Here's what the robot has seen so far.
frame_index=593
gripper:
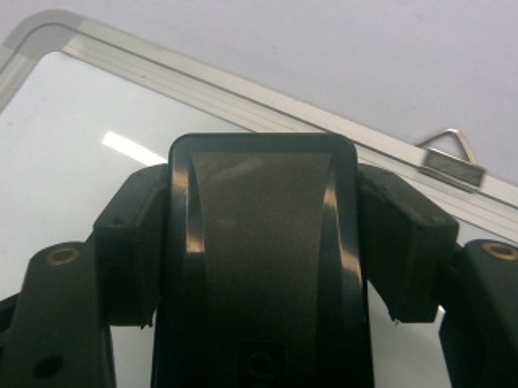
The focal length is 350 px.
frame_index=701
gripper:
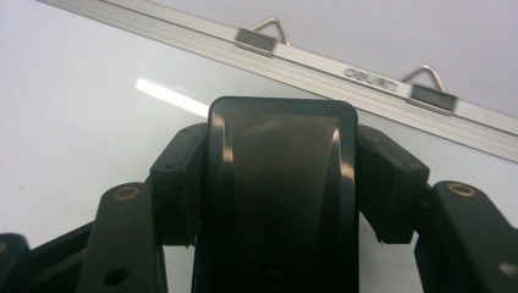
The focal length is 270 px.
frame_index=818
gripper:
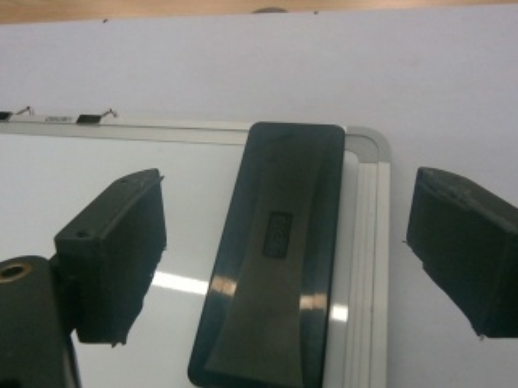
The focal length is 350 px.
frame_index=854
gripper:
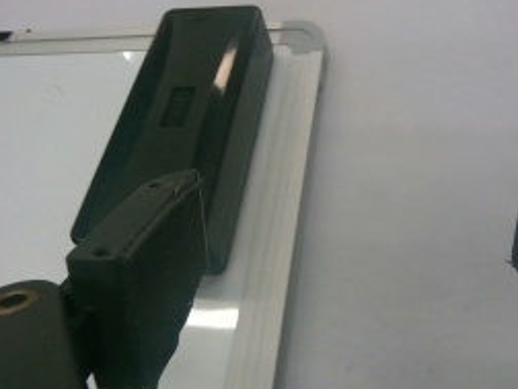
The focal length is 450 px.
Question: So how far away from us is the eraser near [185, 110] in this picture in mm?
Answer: 190 millimeters.

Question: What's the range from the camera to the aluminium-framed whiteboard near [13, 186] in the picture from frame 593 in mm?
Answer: 120 millimeters.

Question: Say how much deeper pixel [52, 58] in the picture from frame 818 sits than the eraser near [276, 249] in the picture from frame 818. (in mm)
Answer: 166 millimeters.

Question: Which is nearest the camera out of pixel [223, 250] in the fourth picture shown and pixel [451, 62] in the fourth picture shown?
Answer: Pixel [223, 250] in the fourth picture shown.

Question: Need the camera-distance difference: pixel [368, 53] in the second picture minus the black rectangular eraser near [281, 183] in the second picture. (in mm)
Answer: 50 millimeters.

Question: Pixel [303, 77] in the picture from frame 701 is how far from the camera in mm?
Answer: 117 millimeters.

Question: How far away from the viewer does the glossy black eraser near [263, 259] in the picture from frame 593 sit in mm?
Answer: 78 millimeters.

